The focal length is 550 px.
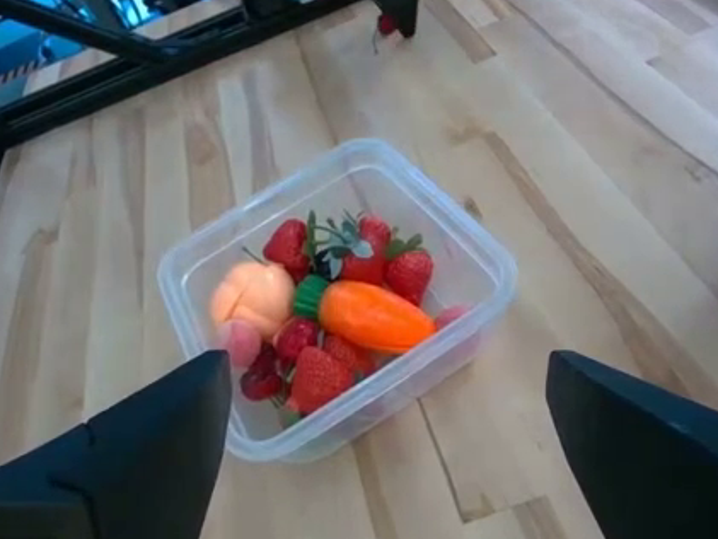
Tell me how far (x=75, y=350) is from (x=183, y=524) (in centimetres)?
38.4

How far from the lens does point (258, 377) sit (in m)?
0.322

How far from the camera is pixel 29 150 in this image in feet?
2.087

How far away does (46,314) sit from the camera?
0.451m

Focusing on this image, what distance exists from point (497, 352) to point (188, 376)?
257mm

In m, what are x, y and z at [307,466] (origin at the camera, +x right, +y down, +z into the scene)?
(-0.029, 0.111, 0.308)

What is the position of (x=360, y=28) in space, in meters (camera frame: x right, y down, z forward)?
(0.001, -0.260, 0.602)

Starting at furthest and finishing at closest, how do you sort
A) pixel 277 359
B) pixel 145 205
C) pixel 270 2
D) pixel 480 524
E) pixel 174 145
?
pixel 270 2 → pixel 174 145 → pixel 145 205 → pixel 277 359 → pixel 480 524

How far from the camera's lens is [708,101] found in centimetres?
40.0

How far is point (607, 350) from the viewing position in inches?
11.95

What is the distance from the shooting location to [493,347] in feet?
1.061

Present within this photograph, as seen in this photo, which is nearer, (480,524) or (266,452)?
(266,452)

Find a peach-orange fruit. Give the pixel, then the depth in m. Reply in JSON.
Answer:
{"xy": [251, 294], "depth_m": 0.341}

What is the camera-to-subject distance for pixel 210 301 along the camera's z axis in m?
0.353

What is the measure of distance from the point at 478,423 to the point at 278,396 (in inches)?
4.51

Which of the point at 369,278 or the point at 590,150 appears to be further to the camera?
the point at 590,150

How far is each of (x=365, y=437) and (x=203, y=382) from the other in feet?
0.768

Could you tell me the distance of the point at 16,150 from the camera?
0.645 metres

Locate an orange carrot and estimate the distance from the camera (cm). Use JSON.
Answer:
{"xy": [376, 312], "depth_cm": 31.8}
